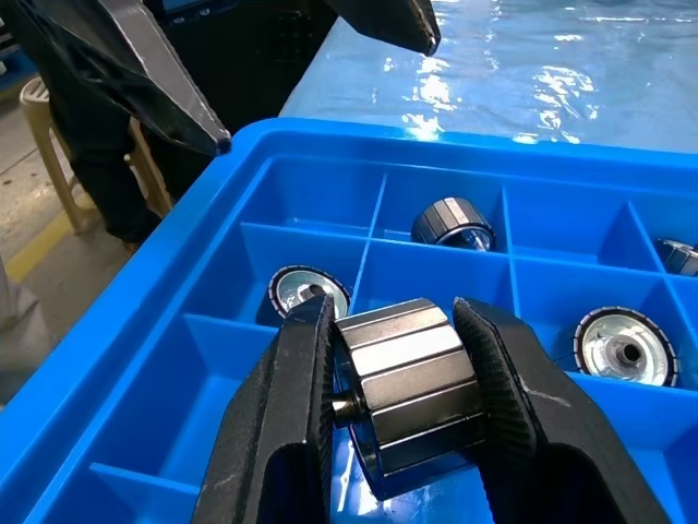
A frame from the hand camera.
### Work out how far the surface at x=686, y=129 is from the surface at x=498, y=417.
34.2 cm

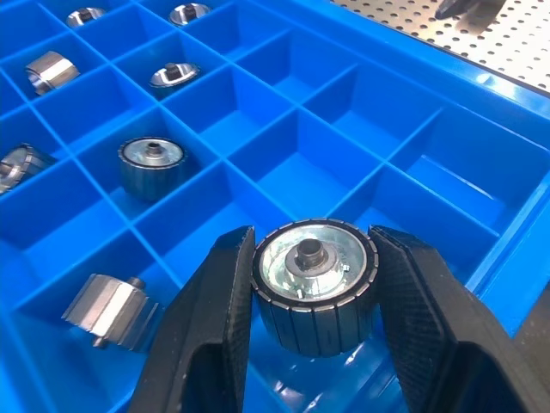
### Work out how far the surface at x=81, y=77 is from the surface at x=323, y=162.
15.4 cm

